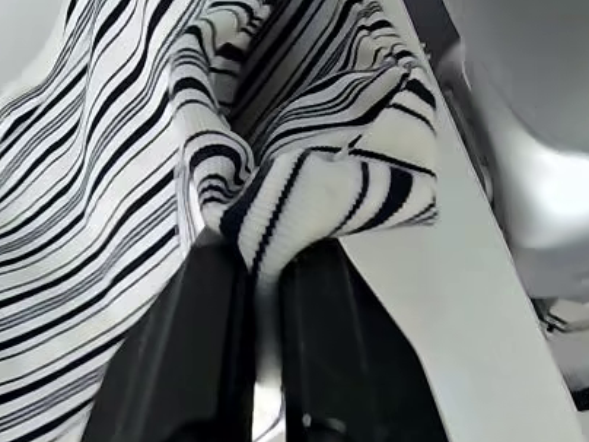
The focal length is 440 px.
Camera distance of the T-shirt at 293,202? Give it in mm.
=> About 68 mm.
Estimate how far from the lens pixel 244,238 is. Give it in mm.
=> About 68 mm.
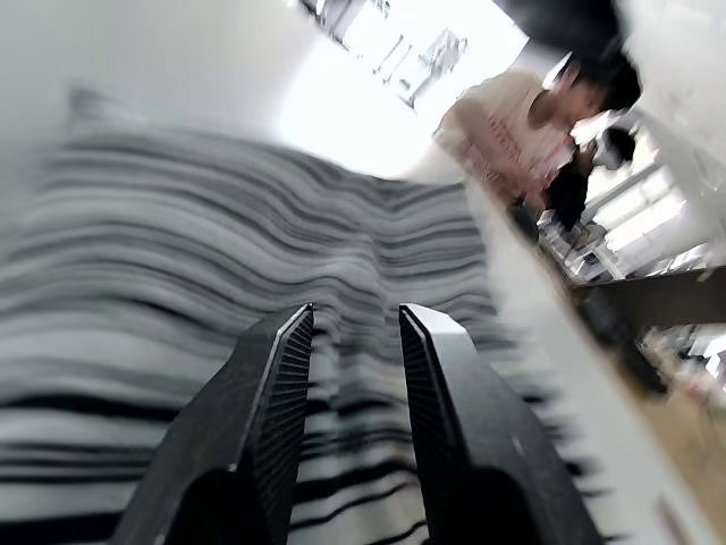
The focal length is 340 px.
Camera distance of pixel 16,399? Give it in mm.
=> About 75 mm.
Estimate how far from the lens pixel 480,388 is. Give it in mm.
=> About 62 mm.
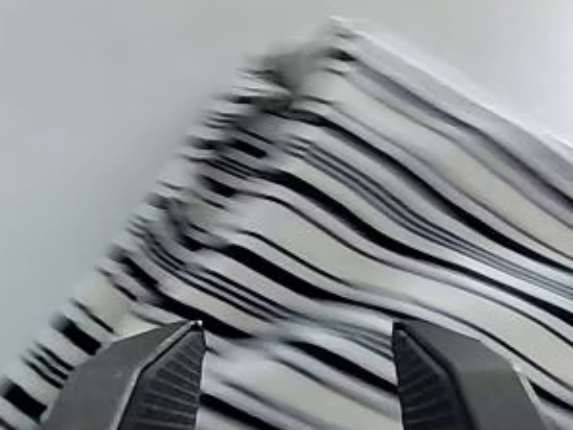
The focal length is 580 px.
Camera distance of pixel 537,421? Give it in mm.
=> About 62 mm.
Estimate how far from the lens the striped cloth at 502,306 is. Give it in mm.
=> About 178 mm.
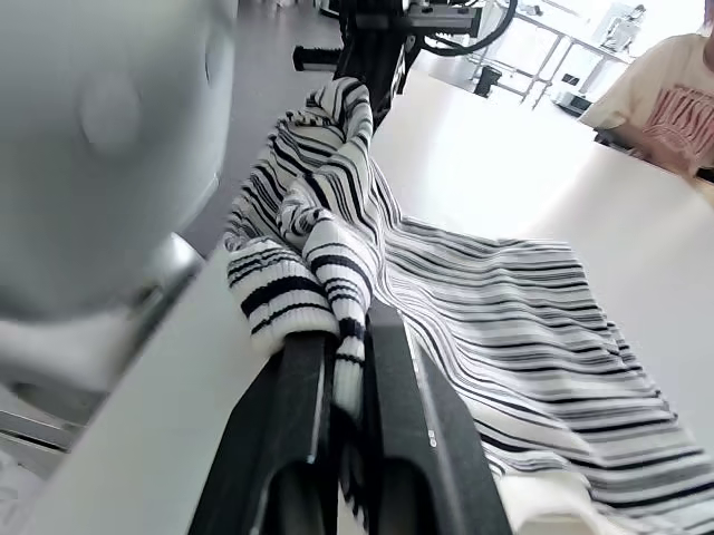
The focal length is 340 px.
Camera distance of pixel 31,207? Give it in mm.
=> About 102 mm.
Estimate how far from the lens the T-shirt at 325,262 is. Give it in mm.
=> About 79 mm.
